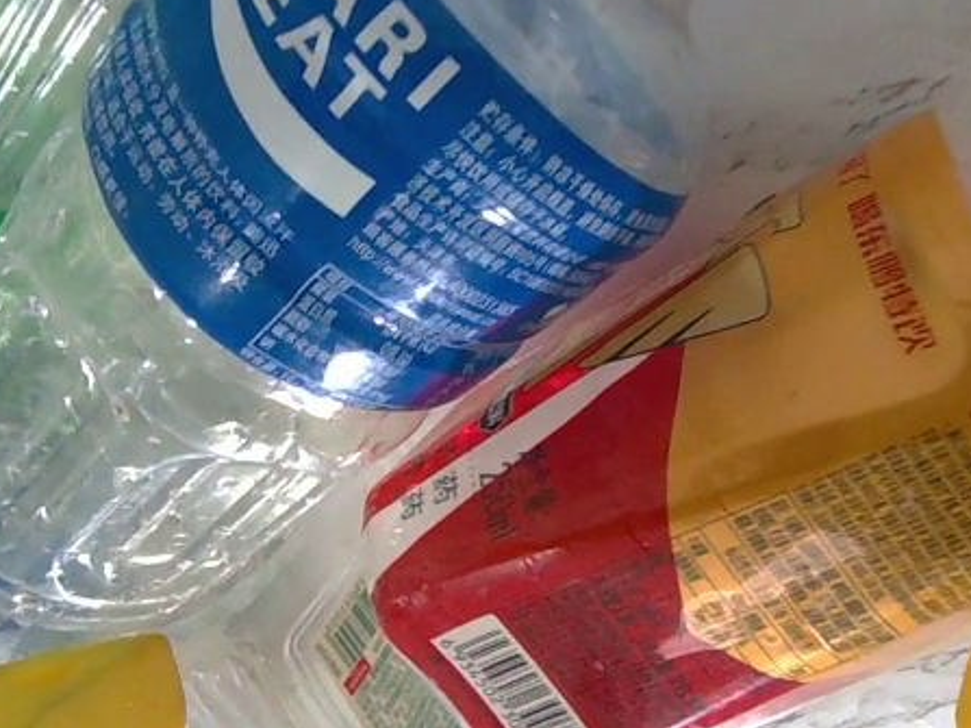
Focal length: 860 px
Treated as a south-up map, would the red-and-orange-labelled bottle at <741, 522> lie to the north of the blue-labelled bottle at <352, 111>?
Answer:
yes
If you rotated this photo by 180 degrees, would the red-and-orange-labelled bottle at <741, 522> be the lower of the two, compared with the blue-labelled bottle at <352, 111>?
Answer:
no
In standard image coordinates, is the x value of the red-and-orange-labelled bottle at <741, 522> less than half the image width?
Answer:
no
Using pixel coordinates with the origin at the top-left corner, does the blue-labelled bottle at <352, 111> have a larger x value than the red-and-orange-labelled bottle at <741, 522>?
Answer:
no
